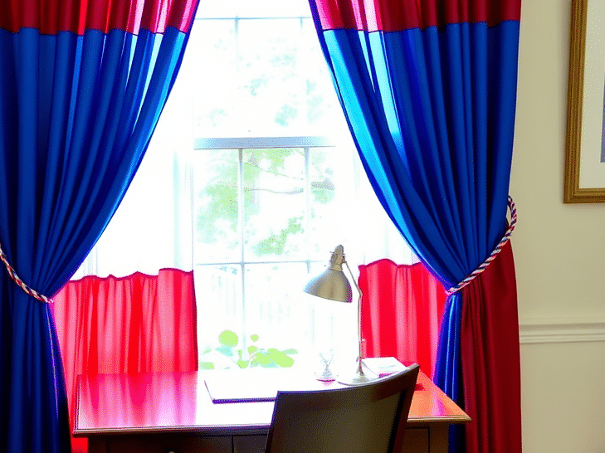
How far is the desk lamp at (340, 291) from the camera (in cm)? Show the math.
Edge pixels: (324, 270), (368, 378)
Physical size ≈ 32.7 cm
Apparent size = √((368 - 324)² + (378 - 270)²) = 117 px
Focal length ≈ 940 px
Depth = focal length × physical size / apparent size = 940 × 32.7 / 117 = 262.7 cm
